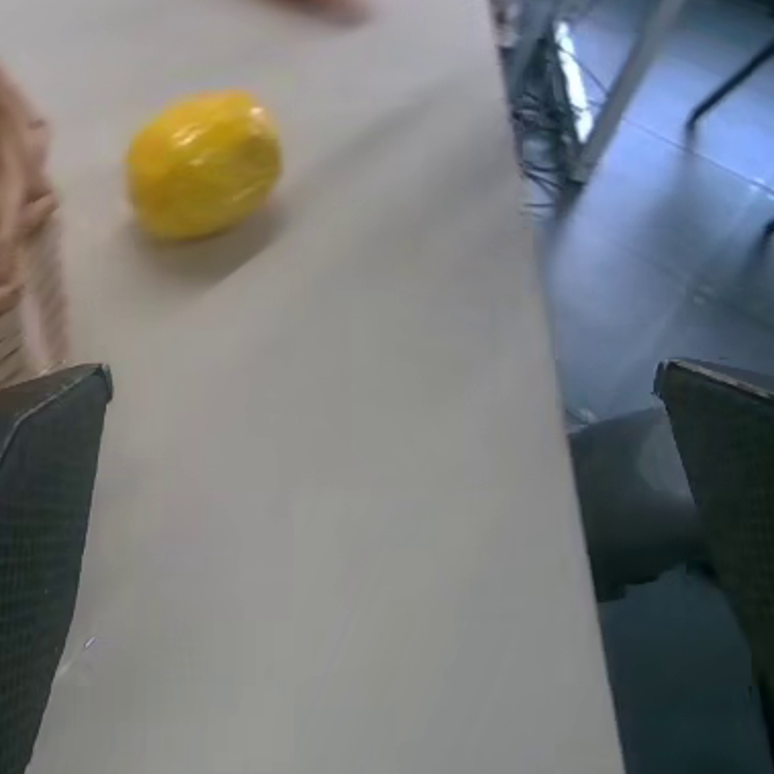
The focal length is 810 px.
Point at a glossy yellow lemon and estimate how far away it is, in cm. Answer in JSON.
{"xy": [205, 162], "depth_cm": 31.6}
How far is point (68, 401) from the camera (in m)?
0.09
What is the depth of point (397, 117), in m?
0.44
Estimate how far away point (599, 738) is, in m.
0.23
